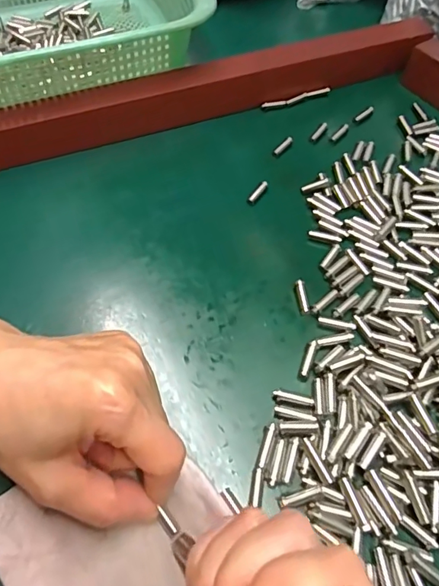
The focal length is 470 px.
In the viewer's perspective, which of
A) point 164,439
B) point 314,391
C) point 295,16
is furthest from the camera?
point 295,16

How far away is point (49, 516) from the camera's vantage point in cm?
23.5

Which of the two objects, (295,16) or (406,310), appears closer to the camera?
(406,310)

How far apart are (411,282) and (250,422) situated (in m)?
0.13

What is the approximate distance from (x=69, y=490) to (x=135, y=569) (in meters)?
0.05

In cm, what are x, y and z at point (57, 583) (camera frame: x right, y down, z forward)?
(-7.1, 12.1, 22.4)

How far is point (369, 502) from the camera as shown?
24.1 cm

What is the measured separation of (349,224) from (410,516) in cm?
16.4

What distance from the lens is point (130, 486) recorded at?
0.22 meters

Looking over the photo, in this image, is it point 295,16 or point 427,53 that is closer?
point 427,53

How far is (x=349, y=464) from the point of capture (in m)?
0.25

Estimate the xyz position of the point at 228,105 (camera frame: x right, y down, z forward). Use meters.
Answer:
(0.008, -0.155, 0.365)

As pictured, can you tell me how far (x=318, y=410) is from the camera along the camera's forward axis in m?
0.26

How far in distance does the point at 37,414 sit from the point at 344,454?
0.14 meters

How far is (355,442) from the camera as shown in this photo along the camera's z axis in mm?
249

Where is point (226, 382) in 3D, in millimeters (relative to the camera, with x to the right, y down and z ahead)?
(3, 46, 271)

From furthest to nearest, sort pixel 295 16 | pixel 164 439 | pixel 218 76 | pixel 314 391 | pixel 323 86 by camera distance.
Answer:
pixel 295 16 → pixel 323 86 → pixel 218 76 → pixel 314 391 → pixel 164 439

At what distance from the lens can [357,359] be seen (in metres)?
0.27

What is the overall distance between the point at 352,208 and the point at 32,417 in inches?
9.35

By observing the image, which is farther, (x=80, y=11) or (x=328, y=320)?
(x=80, y=11)

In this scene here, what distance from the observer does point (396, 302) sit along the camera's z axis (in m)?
0.29

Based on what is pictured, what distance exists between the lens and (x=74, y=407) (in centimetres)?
19.3
